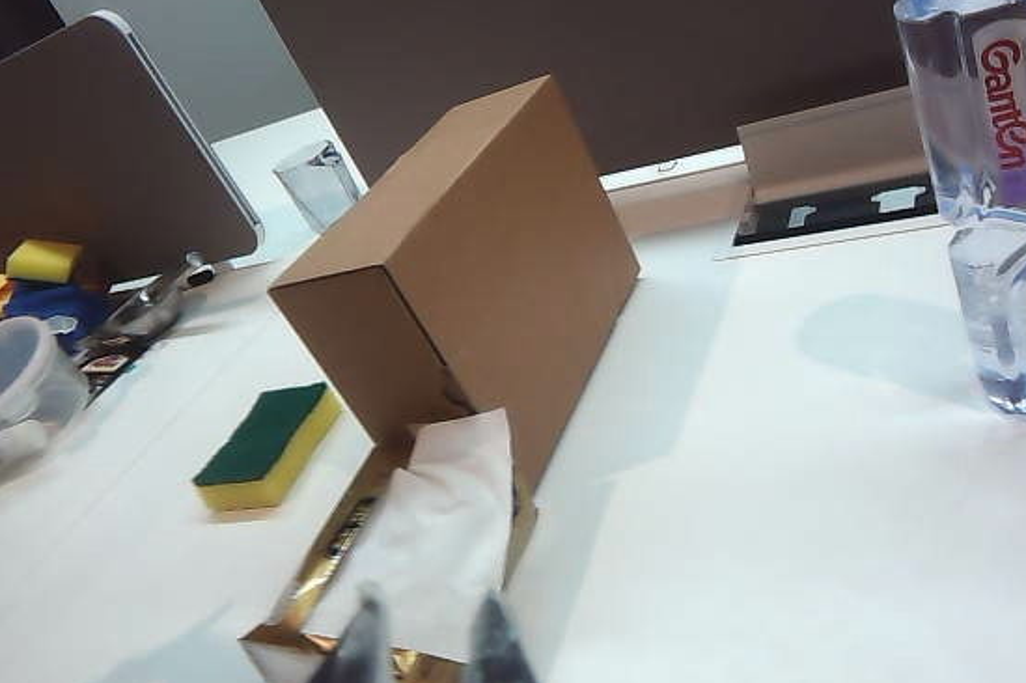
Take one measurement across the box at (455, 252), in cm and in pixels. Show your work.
Real span ≈ 19.1 cm
Opposite edges: (381, 176), (585, 385)
Apparent span = √((585 − 381)² + (385 − 176)²) = 292 px
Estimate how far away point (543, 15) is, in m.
0.718
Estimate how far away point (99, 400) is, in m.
0.930
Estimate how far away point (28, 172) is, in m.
1.129
